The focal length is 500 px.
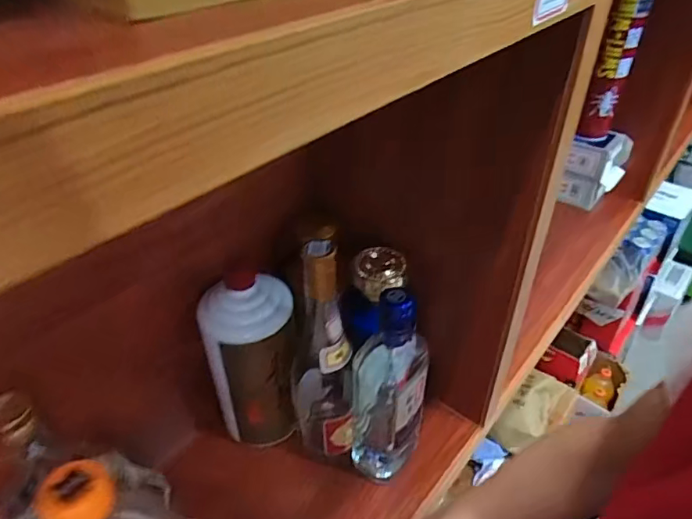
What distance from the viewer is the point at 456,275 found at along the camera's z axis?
61.1cm

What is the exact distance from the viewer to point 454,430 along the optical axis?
0.589 m

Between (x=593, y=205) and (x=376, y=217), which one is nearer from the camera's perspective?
(x=376, y=217)

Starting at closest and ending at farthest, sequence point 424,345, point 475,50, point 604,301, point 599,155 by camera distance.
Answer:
point 475,50, point 424,345, point 599,155, point 604,301

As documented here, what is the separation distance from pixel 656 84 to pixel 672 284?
4.655ft

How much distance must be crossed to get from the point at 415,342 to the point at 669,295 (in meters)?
1.963

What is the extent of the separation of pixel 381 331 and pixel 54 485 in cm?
26.9

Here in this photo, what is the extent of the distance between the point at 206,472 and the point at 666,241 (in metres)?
1.575

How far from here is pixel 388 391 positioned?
0.484 metres

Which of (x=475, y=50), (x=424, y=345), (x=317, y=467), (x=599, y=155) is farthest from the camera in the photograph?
(x=599, y=155)

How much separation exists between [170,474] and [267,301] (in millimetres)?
213

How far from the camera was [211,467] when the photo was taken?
53.2 centimetres

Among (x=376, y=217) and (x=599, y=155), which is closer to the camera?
(x=376, y=217)

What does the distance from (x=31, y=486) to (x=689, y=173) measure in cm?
224.8

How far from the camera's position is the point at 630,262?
58.09 inches

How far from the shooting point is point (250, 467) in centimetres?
54.4

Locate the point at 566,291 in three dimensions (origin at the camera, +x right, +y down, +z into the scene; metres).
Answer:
(0.351, 0.051, 0.797)

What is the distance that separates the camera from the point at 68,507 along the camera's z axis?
225mm

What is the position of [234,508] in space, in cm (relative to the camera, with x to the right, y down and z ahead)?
(-11.3, 25.4, 51.0)

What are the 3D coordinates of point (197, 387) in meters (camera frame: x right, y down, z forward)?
(-0.170, 0.146, 0.571)

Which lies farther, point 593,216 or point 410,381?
point 593,216

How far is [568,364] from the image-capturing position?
3.919 feet

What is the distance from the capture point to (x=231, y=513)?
0.505 metres
